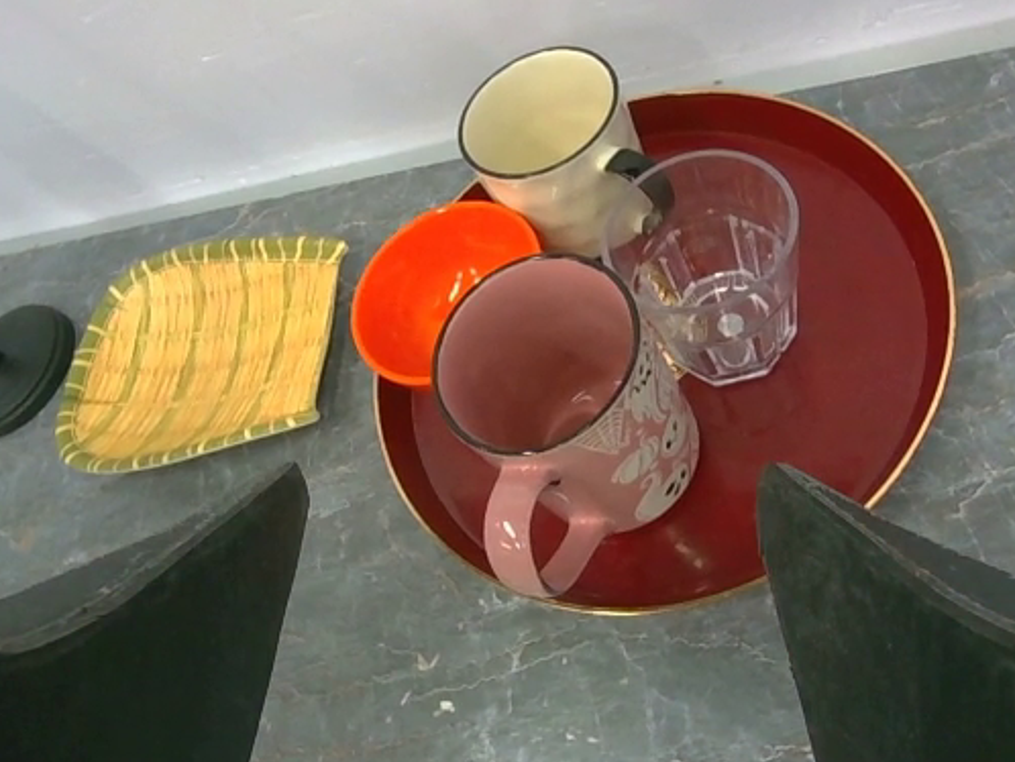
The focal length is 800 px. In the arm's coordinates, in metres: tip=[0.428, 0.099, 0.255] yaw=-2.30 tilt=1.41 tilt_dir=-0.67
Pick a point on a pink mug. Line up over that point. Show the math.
Pink mug: pixel (565, 402)
Going straight down, the gripper lands at: (739, 684)
Gap right in the picture ≈ -0.061 m
Gap up in the picture ≈ 0.130 m
Picture right, in the arm's axes = (cos(yaw), sin(yaw)) = (cos(-2.30), sin(-2.30)) = (-0.666, -0.746)
Picture up, in the arm's axes = (-sin(yaw), cos(yaw)) = (0.746, -0.666)
Move = gap right × picture right + gap up × picture up = -0.061 × (-0.666, -0.746) + 0.130 × (0.746, -0.666) = (0.138, -0.041) m
Goal = tip + move = (0.428, 0.099) + (0.138, -0.041) = (0.566, 0.058) m
Distance to move = √(0.138² + (-0.041)²) = 0.144 m
Lined up before moving (within 0.02 m)? 0.144 ≥ 0.02, so no
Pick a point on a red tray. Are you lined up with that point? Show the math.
Red tray: pixel (891, 351)
Going straight down, the gripper lands at: (739, 684)
Gap right in the picture ≈ 0.092 m
Gap up in the picture ≈ 0.140 m
Picture right, in the arm's axes = (cos(yaw), sin(yaw)) = (cos(-2.30), sin(-2.30)) = (-0.666, -0.746)
Picture up, in the arm's axes = (-sin(yaw), cos(yaw)) = (0.746, -0.666)
Move = gap right × picture right + gap up × picture up = 0.092 × (-0.666, -0.746) + 0.140 × (0.746, -0.666) = (0.043, -0.162) m
Goal = tip + move = (0.428, 0.099) + (0.043, -0.162) = (0.471, -0.063) m
Distance to move = √(0.043² + (-0.162)²) = 0.168 m
Lined up (within 0.02 m)? 0.168 ≥ 0.02, so no
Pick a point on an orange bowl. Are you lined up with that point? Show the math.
Orange bowl: pixel (412, 300)
Going straight down, the gripper lands at: (739, 684)
Gap right in the picture ≈ -0.146 m
Gap up in the picture ≈ 0.206 m
Picture right, in the arm's axes = (cos(yaw), sin(yaw)) = (cos(-2.30), sin(-2.30)) = (-0.666, -0.746)
Picture up, in the arm's axes = (-sin(yaw), cos(yaw)) = (0.746, -0.666)
Move = gap right × picture right + gap up × picture up = -0.146 × (-0.666, -0.746) + 0.206 × (0.746, -0.666) = (0.251, -0.028) m
Goal = tip + move = (0.428, 0.099) + (0.251, -0.028) = (0.679, 0.071) m
Distance to move = √(0.251² + (-0.028)²) = 0.253 m
Lined up (within 0.02 m)? 0.253 ≥ 0.02, so no
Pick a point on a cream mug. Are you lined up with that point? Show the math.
Cream mug: pixel (541, 137)
Going straight down, the gripper lands at: (739, 684)
Gap right in the picture ≈ -0.059 m
Gap up in the picture ≈ 0.279 m
Picture right, in the arm's axes = (cos(yaw), sin(yaw)) = (cos(-2.30), sin(-2.30)) = (-0.666, -0.746)
Picture up, in the arm's axes = (-sin(yaw), cos(yaw)) = (0.746, -0.666)
Move = gap right × picture right + gap up × picture up = -0.059 × (-0.666, -0.746) + 0.279 × (0.746, -0.666) = (0.247, -0.142) m
Goal = tip + move = (0.428, 0.099) + (0.247, -0.142) = (0.675, -0.043) m
Distance to move = √(0.247² + (-0.142)²) = 0.285 m
Lined up (within 0.02 m)? 0.285 ≥ 0.02, so no
